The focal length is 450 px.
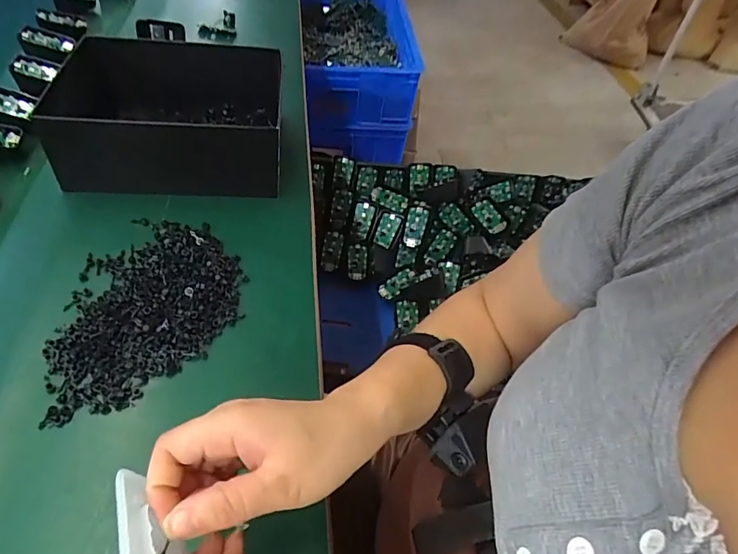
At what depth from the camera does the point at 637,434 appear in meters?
0.206

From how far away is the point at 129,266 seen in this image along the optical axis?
0.394 m

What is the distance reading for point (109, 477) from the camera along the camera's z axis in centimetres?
28.4

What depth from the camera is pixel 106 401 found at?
1.038 ft

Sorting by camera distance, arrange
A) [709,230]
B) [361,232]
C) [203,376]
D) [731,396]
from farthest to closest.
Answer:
[361,232] → [203,376] → [709,230] → [731,396]

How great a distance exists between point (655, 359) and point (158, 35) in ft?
2.395

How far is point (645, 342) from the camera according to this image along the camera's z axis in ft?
0.701

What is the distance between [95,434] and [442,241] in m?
0.562

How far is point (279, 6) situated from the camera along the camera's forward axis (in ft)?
2.644

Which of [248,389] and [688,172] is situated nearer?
[688,172]

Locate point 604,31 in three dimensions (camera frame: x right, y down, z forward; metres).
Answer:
(0.839, -0.890, 1.768)

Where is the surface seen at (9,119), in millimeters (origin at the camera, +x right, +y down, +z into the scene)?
(-408, -179, 477)

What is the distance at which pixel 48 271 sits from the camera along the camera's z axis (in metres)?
0.383

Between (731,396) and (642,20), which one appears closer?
(731,396)

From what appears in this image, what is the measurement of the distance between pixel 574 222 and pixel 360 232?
51.9cm

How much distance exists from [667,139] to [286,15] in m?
0.752

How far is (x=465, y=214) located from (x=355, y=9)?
2.623ft

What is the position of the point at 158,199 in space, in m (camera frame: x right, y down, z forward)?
(-0.222, -0.082, 0.456)

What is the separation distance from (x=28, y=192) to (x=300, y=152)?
297 millimetres

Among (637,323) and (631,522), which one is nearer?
(631,522)

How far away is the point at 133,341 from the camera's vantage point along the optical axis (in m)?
0.347

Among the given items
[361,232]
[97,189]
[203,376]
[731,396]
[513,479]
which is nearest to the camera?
[731,396]

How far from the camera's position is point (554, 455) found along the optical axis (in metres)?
0.233
